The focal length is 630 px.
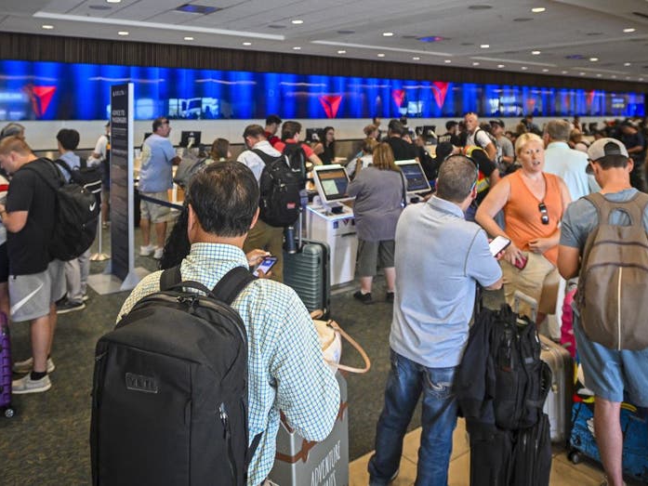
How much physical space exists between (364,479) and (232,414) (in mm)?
1763

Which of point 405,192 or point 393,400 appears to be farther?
point 405,192

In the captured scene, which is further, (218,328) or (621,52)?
(621,52)

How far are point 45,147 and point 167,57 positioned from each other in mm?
2695

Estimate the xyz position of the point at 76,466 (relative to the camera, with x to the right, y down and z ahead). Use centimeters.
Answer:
(-117, 106, 304)

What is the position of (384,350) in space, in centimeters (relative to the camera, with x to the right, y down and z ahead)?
(43, 76, 448)

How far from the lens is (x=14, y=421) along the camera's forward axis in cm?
347

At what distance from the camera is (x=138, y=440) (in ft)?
4.08

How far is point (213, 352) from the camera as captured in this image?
4.02 feet

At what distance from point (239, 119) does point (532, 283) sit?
1072 cm

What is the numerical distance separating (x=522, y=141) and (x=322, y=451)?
6.75 feet

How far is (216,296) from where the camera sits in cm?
139

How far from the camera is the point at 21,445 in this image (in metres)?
3.22

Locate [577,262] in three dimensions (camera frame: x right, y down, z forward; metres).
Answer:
(1.01, 0.08, 2.49)

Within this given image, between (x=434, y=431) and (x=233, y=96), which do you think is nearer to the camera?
(x=434, y=431)

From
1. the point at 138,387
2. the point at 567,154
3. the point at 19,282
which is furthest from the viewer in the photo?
the point at 567,154

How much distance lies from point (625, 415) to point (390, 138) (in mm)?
4885

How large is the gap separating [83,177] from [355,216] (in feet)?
7.30

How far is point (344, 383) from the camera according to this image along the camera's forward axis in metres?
2.37

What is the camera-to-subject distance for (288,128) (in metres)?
5.48

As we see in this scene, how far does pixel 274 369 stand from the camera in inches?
56.9

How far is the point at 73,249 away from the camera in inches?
147

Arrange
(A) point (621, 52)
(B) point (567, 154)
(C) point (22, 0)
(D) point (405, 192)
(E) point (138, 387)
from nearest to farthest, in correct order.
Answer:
1. (E) point (138, 387)
2. (B) point (567, 154)
3. (D) point (405, 192)
4. (C) point (22, 0)
5. (A) point (621, 52)
